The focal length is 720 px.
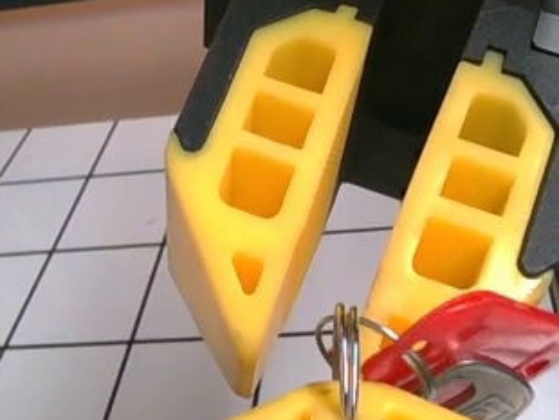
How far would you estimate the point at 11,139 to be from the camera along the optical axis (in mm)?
781

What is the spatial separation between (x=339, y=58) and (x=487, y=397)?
0.198ft

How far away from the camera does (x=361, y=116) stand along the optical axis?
0.166 meters

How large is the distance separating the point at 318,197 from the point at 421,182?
0.018 m

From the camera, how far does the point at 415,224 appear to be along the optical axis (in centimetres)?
11.2

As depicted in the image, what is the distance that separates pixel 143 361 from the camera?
1.693 ft

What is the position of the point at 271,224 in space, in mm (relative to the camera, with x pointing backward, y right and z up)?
(-113, -1, -2)

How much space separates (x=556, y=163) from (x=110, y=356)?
45.7 centimetres

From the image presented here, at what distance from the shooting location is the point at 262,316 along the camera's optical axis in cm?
10.8

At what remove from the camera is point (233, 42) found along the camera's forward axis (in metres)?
0.125

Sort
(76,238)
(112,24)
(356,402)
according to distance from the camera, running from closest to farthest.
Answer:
(356,402)
(76,238)
(112,24)

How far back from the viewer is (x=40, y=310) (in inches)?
22.60

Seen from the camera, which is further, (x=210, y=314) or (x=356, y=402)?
(x=210, y=314)

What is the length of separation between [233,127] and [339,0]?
0.108 ft

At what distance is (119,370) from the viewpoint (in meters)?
0.515

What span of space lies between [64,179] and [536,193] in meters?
0.643

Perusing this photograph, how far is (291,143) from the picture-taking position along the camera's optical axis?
0.125 metres

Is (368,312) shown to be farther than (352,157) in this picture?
No

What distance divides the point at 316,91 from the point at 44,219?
576 mm

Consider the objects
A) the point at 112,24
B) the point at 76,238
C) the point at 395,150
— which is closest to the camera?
the point at 395,150

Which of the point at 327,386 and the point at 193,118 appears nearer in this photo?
the point at 327,386

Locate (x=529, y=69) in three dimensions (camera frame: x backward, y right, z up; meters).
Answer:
(-0.121, 0.044, 0.025)

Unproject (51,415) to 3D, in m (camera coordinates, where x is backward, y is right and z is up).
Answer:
(-0.498, -0.152, -0.137)
